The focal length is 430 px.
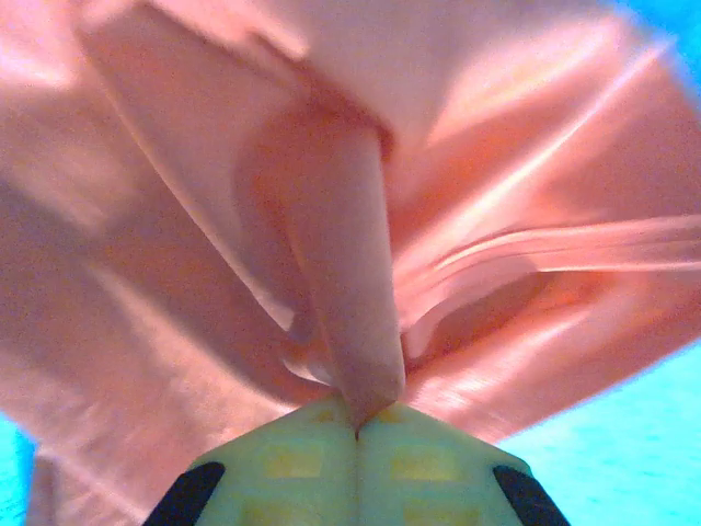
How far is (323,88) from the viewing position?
14.6 centimetres

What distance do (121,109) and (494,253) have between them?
150 millimetres

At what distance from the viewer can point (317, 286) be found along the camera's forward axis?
0.147 meters

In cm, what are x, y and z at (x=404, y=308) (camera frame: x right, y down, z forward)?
(2.2, 1.9, 17.3)

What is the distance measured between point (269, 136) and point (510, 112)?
9.1 cm

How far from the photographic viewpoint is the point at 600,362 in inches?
7.99

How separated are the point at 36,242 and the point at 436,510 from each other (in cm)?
16.8

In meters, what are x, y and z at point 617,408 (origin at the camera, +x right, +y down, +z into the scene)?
(0.139, 0.076, 0.220)

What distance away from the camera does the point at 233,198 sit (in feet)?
0.504

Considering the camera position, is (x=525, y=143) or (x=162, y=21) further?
(x=525, y=143)

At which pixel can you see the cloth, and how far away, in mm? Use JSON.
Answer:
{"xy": [334, 241], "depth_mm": 145}

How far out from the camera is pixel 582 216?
180 mm

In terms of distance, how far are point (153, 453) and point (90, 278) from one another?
0.254 ft

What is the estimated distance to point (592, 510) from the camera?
0.222m

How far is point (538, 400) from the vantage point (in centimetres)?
19.9

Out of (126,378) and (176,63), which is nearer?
(176,63)

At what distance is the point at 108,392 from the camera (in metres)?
0.173
